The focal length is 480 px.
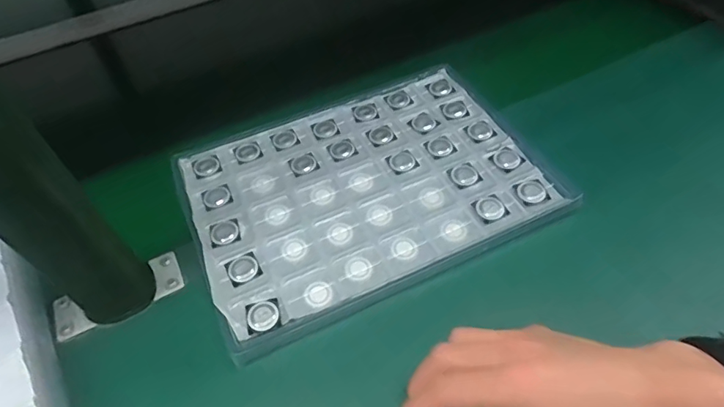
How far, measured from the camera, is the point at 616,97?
776 mm

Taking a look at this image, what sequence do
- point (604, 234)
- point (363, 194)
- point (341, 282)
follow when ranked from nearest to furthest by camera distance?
point (341, 282)
point (363, 194)
point (604, 234)

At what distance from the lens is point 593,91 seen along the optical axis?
2.594ft

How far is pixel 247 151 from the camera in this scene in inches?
19.17

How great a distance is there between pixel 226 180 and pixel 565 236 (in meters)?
0.77

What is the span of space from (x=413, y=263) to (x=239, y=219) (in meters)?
0.16

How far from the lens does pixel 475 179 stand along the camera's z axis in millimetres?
447

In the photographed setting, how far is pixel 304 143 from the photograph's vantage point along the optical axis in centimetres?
49.2

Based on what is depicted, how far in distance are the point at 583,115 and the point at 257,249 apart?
65.5 centimetres

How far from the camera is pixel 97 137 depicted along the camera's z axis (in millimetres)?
1226

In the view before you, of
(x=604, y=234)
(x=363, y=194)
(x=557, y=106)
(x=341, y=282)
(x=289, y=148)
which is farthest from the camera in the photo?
(x=604, y=234)

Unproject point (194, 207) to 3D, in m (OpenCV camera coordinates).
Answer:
(-0.152, 0.004, 0.441)

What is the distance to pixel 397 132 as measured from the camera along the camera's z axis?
49.1cm

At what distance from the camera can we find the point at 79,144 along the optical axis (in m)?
1.21

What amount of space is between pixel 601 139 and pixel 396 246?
59.0 cm

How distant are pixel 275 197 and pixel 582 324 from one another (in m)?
0.82

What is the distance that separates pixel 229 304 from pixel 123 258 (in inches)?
3.36

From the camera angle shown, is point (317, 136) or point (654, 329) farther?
point (654, 329)

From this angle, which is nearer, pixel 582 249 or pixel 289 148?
pixel 289 148

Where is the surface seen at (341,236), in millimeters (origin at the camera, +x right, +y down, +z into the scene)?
(-18, 28, 416)

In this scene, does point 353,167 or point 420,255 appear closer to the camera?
point 420,255

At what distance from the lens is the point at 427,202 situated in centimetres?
43.4

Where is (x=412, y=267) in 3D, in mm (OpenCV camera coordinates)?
(41, 52, 394)
